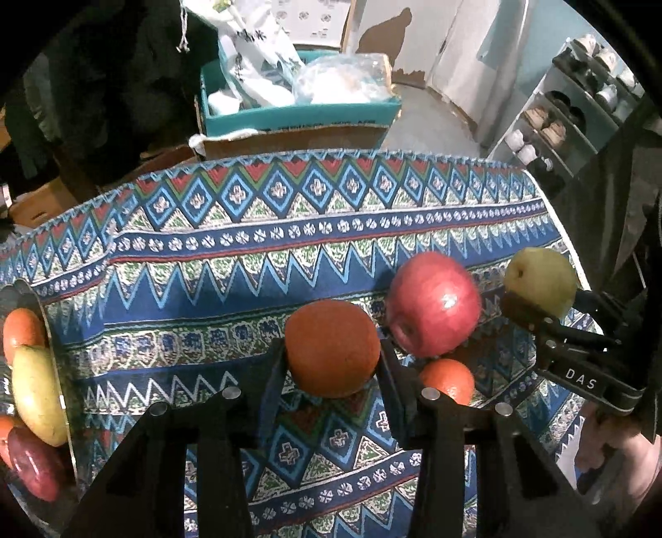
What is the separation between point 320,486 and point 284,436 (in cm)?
4.7

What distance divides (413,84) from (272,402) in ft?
6.386

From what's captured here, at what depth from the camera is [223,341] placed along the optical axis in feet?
0.523

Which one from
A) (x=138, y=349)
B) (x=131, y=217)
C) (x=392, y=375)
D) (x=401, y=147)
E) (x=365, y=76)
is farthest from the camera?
(x=401, y=147)

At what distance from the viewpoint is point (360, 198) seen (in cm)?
23.5

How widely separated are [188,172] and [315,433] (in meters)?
0.239

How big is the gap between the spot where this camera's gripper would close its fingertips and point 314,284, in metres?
0.076

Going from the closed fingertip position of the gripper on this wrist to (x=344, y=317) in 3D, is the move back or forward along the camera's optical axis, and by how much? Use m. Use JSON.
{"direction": "back", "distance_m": 0.027}

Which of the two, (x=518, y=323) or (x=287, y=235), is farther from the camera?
(x=287, y=235)

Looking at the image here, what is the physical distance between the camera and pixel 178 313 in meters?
0.154

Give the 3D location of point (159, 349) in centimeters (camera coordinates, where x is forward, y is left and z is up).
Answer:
(13.7, 11.3, -4.7)

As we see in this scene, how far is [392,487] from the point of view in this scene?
13.8 cm

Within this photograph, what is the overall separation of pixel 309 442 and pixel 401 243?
18.8cm

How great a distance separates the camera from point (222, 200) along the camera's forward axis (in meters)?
0.196

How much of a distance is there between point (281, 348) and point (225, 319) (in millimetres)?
85

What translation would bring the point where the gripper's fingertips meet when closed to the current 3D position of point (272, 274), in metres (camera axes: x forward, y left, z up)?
(0.061, 0.043, 0.039)

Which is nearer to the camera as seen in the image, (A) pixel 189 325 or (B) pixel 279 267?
(A) pixel 189 325

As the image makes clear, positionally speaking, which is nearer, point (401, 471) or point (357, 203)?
point (401, 471)

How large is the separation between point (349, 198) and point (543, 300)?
18.8cm

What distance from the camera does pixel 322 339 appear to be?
3.82 inches

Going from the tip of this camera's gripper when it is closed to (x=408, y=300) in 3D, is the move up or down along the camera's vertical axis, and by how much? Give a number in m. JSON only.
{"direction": "up", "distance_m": 0.021}

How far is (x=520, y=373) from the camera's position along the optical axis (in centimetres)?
20.1

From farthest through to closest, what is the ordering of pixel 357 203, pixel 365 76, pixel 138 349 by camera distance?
pixel 365 76 > pixel 357 203 > pixel 138 349

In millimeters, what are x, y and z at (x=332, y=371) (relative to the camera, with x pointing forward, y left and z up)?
(94, -1, -36)

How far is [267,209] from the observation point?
209 mm

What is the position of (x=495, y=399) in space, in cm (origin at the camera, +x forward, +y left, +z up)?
(18.4, -15.8, -11.5)

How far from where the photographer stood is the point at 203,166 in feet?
0.645
